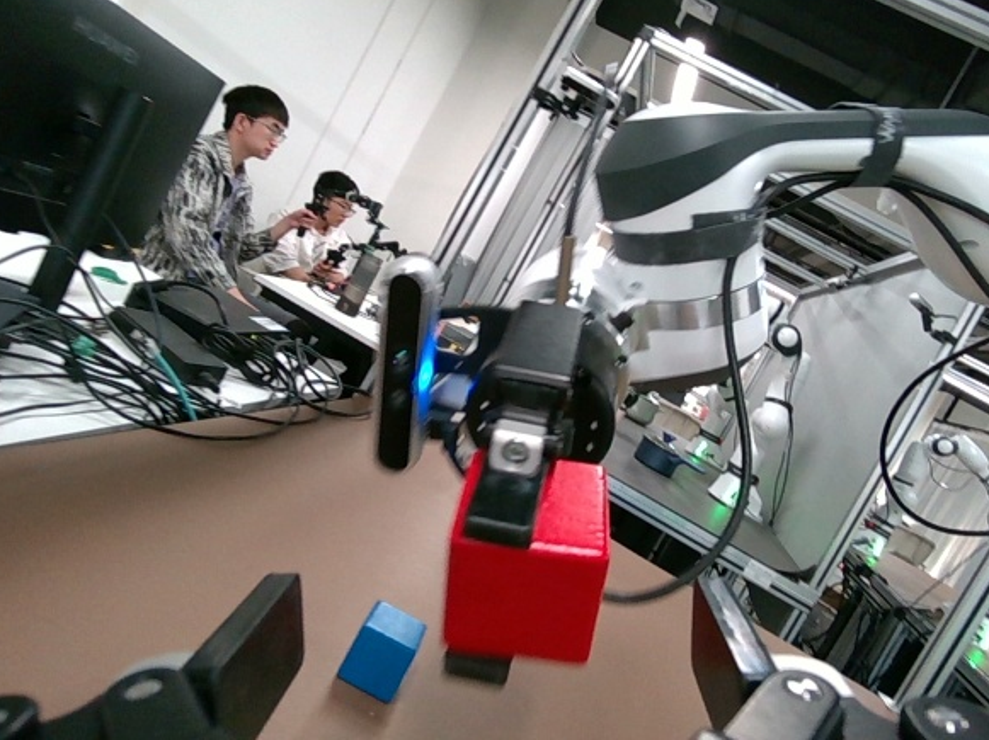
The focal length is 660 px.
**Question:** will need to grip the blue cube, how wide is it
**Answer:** 4.7 centimetres.

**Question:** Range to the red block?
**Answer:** 23.4 centimetres.

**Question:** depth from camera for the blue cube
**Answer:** 51.7 centimetres.

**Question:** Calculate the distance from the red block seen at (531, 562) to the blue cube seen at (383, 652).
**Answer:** 35.1 centimetres.

